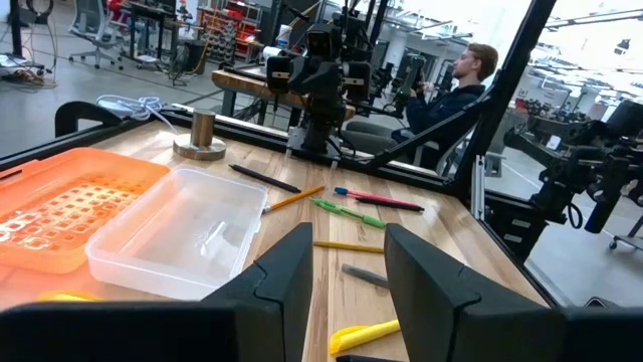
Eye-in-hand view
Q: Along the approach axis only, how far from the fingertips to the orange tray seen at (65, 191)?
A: 27.4 cm
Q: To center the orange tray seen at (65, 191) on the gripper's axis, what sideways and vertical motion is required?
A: 33.0 cm to the left, 9.0 cm down
